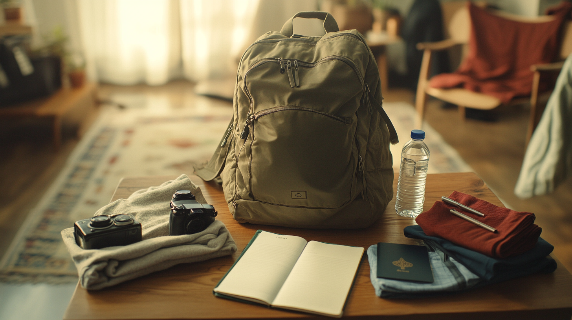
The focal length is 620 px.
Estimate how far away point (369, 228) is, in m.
1.41
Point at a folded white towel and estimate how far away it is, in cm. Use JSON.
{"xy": [151, 243], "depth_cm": 121.2}
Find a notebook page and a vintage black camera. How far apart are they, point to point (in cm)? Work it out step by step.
Notebook page: pixel (263, 267), depth ≈ 123.6 cm
Vintage black camera: pixel (107, 231), depth ≈ 120.5 cm
Offset in the image plane ≈ 31.0 cm
Depth offset = 123.6 − 120.5 = 3.1 cm
Straight-line distance = √(offset in the image plane² + depth offset²) = √(31.0² + 3.1²) = 31.2 cm
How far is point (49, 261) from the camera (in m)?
2.03
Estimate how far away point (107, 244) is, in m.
1.21
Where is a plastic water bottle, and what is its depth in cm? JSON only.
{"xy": [412, 175], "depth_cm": 149.1}
